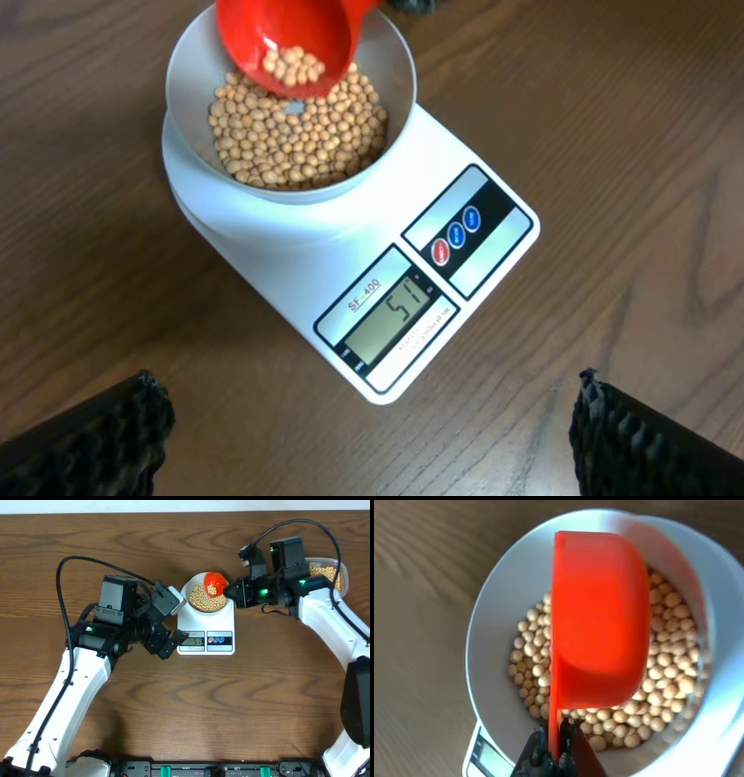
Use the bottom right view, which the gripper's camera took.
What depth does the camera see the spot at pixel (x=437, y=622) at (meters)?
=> It's about 0.328 m away.
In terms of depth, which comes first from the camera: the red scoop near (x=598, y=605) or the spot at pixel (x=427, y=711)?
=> The red scoop near (x=598, y=605) is closer to the camera.
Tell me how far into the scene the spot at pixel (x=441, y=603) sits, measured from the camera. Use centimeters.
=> About 32.9 cm.
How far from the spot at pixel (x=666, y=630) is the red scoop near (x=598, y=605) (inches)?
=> Best guess: 3.1 in.
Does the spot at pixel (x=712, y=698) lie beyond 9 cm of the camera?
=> yes
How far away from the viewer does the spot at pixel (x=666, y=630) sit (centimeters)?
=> 16.3 cm.
